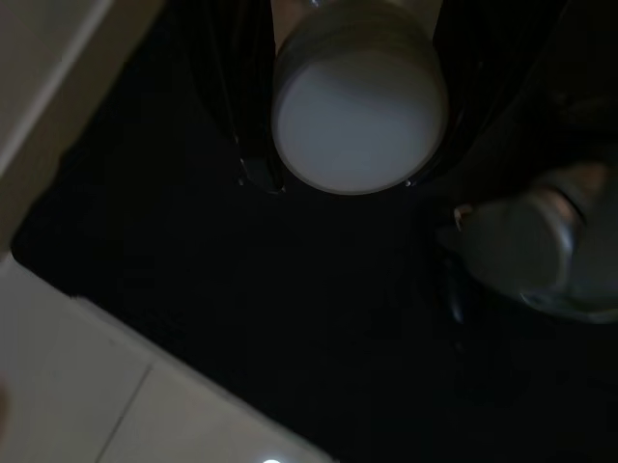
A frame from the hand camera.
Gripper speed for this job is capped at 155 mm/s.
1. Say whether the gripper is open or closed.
It is partly open, with its fingers apart around a round, pale-ended object.
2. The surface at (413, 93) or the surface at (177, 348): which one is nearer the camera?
It's the surface at (413, 93).
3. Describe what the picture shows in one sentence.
In a dim view, a round object with a whitish end sits between dark gripper fingers over a black surface, with a blurry greyish object at the right and pale tiles at the lower left.
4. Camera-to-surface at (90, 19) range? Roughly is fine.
Roughly 64 cm from the viewpoint.
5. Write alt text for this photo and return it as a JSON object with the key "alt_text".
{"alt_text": "Dim wrist-camera view of a round, white-ended object between dark gripper fingers above a black surface, with pale tiles at the lower left."}
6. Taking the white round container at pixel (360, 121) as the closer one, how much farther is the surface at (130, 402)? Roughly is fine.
52 cm farther.
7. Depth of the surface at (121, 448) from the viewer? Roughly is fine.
58 cm from the camera.
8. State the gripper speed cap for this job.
155 mm/s
